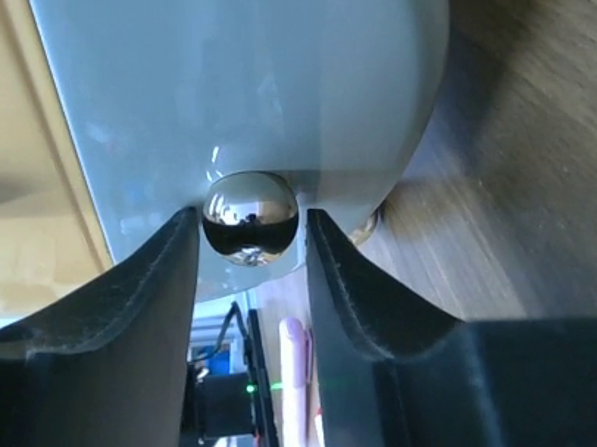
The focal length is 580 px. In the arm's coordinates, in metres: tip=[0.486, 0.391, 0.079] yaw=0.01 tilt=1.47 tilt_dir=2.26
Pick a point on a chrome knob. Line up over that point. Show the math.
Chrome knob: at (252, 215)
Where the gripper would land: (251, 220)
Error right in the image ~ 0.018 m
Error up in the image ~ 0.003 m
Image right, in the arm's axes = (cos(yaw), sin(yaw)) = (cos(0.01), sin(0.01)) = (1.000, 0.010)
Image up, in the arm's axes = (-sin(yaw), cos(yaw)) = (-0.010, 1.000)
Move = error right * image right + error up * image up = 0.018 * (1.000, 0.010) + 0.003 * (-0.010, 1.000) = (0.018, 0.003) m
Goal = tip + move = (0.486, 0.391) + (0.018, 0.003) = (0.504, 0.394) m
Distance to move = sqrt(0.018**2 + 0.003**2) = 0.018 m
Lined up already (within 0.02 m)? 0.018 < 0.02, so yes
